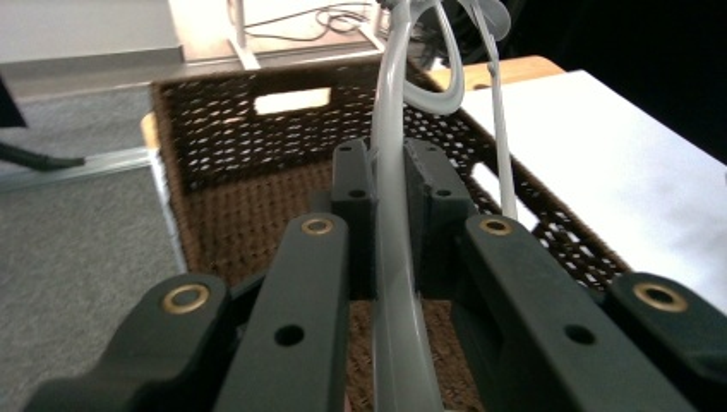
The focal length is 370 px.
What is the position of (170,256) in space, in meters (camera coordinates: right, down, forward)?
(-0.543, 0.141, 1.042)

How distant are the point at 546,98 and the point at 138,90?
158.5 cm

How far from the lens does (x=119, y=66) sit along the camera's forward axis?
5.187ft

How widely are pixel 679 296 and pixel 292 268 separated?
0.067 meters

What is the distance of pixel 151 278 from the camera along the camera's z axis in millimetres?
989

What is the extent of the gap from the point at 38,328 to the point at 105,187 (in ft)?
1.495

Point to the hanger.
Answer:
[395, 258]

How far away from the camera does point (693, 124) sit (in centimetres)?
83.3

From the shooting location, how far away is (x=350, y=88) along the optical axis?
1.325ft

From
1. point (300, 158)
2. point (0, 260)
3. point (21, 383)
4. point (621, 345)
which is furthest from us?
point (0, 260)

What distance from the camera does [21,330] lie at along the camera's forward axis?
85.6cm

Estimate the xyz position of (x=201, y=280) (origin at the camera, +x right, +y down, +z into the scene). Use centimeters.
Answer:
(-2.9, 1.3, 6.6)

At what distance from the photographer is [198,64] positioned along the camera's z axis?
5.700 feet

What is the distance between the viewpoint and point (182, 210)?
248mm

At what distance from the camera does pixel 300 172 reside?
41.5 cm

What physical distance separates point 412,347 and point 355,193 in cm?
3.7

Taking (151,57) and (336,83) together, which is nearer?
(336,83)

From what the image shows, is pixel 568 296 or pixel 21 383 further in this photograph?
pixel 21 383

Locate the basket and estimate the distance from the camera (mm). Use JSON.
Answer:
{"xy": [223, 162], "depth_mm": 385}
